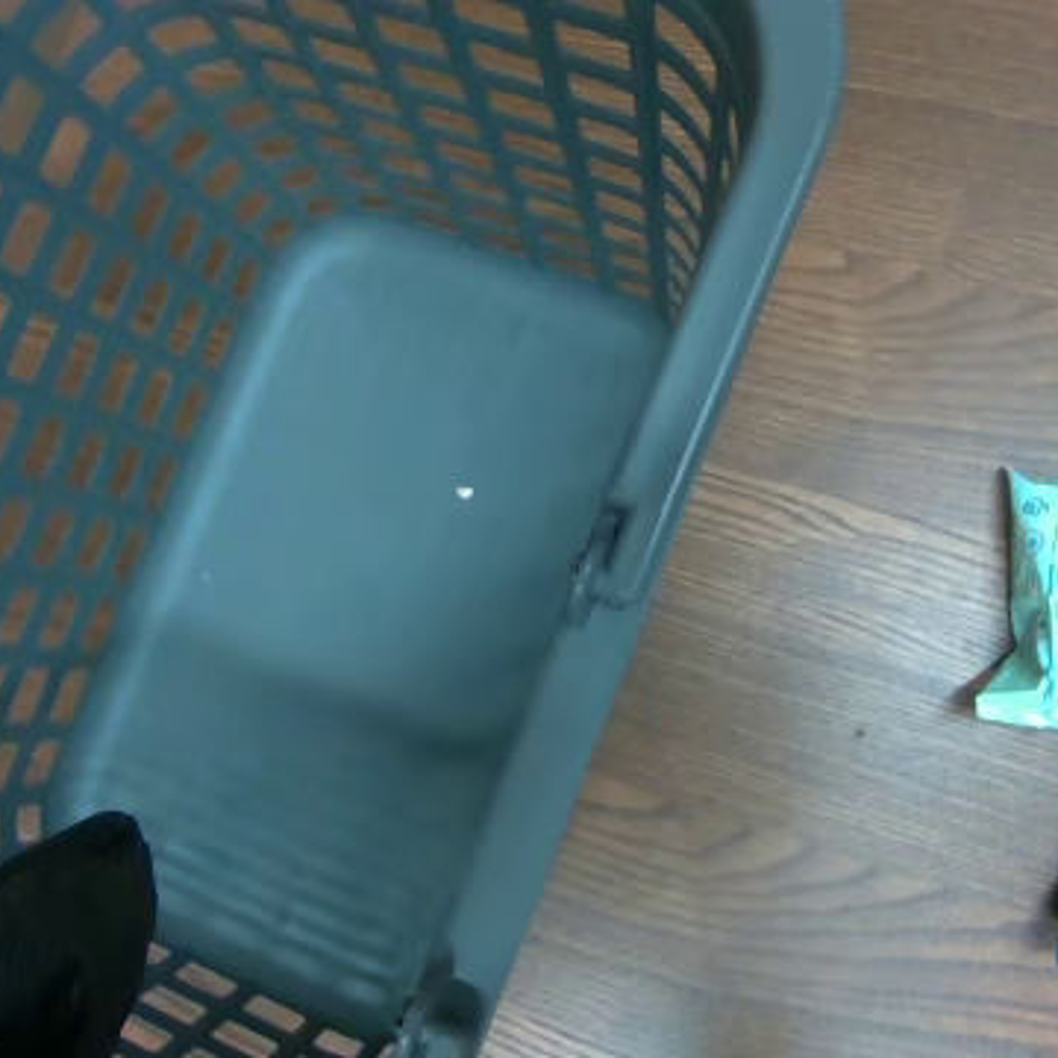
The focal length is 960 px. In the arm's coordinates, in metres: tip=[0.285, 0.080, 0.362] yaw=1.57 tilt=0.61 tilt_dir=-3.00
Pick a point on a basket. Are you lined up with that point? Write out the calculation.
Basket: pixel (48, 351)
Going straight down, the gripper lands at: (716, 712)
Error right in the picture ≈ -0.260 m
Error up in the picture ≈ 0.143 m
Picture right, in the arm's axes = (cos(yaw), sin(yaw)) = (cos(1.57), sin(1.57)) = (0.001, 1.000)
Picture up, in the arm's axes = (-sin(yaw), cos(yaw)) = (-1.000, 0.001)
Move = error right * picture right + error up * picture up = -0.260 * (0.001, 1.000) + 0.143 * (-1.000, 0.001) = (-0.143, -0.260) m
Goal = tip + move = (0.285, 0.080) + (-0.143, -0.260) = (0.142, -0.180) m
Length of the move = sqrt((-0.143)^2 + (-0.260)^2) = 0.297 m
Lined up (within 0.02 m)? 0.297 >= 0.02, so no
